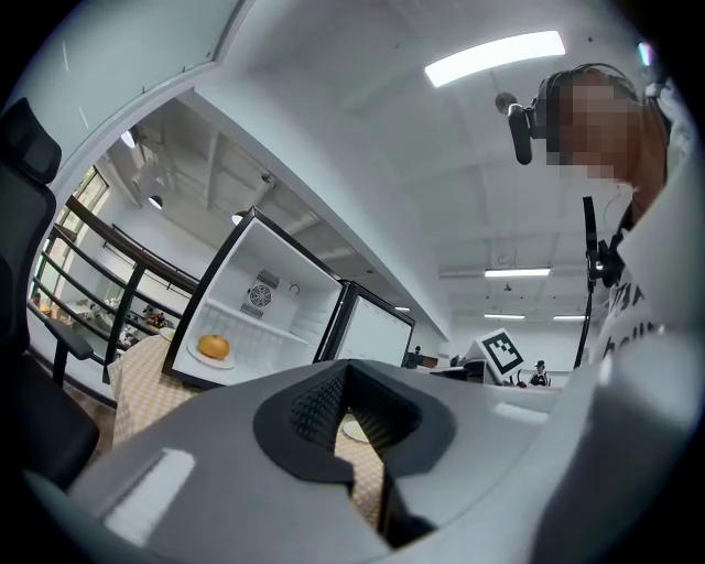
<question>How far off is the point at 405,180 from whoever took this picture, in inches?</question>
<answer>approximately 97.3 inches</answer>
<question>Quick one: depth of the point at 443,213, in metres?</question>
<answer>approximately 2.740 metres</answer>
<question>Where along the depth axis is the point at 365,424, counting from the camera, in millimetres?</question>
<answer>approximately 85 millimetres</answer>
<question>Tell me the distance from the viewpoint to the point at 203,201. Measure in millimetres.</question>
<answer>approximately 3465 millimetres</answer>
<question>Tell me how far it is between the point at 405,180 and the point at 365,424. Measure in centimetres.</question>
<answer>approximately 312.4 centimetres</answer>
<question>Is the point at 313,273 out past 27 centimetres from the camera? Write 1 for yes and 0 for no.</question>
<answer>1</answer>
